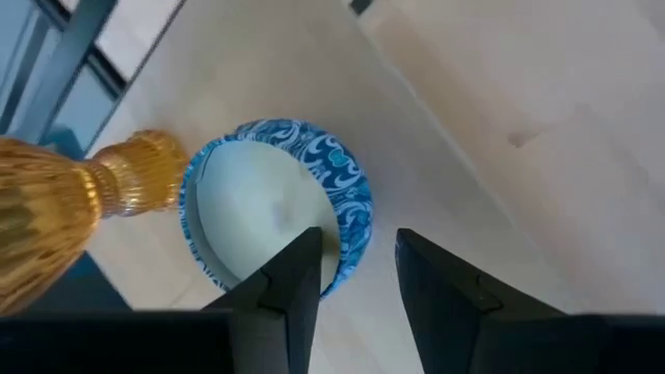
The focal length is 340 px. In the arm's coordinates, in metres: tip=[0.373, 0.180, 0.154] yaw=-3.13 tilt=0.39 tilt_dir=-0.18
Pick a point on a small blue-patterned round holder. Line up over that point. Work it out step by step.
Small blue-patterned round holder: at (277, 212)
Where the gripper would land: (363, 242)
Gap right in the picture ≈ -0.031 m
Gap up in the picture ≈ 0.005 m
Picture right, in the arm's axes = (cos(yaw), sin(yaw)) = (cos(-3.13), sin(-3.13)) = (-1.000, -0.012)
Picture up, in the arm's axes = (-sin(yaw), cos(yaw)) = (0.012, -1.000)
Move = gap right * picture right + gap up * picture up = -0.031 * (-1.000, -0.012) + 0.005 * (0.012, -1.000) = (0.031, -0.005) m
New position = tip + move = (0.373, 0.180) + (0.031, -0.005) = (0.404, 0.175) m
Distance to move = sqrt(0.031^2 + (-0.005)^2) = 0.031 m
Lined up to begin with (within 0.02 m)? 0.031 >= 0.02, so no
